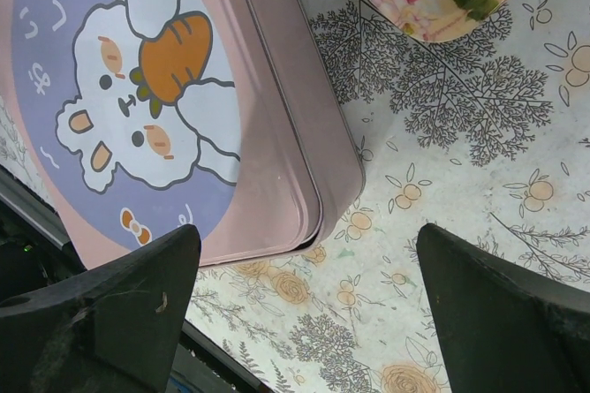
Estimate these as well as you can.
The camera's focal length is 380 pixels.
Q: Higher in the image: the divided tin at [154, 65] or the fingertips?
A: the divided tin at [154, 65]
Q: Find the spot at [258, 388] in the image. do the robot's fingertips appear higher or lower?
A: higher
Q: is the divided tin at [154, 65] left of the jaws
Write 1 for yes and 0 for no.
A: 1
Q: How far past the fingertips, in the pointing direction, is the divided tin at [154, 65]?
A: ~0.069 m
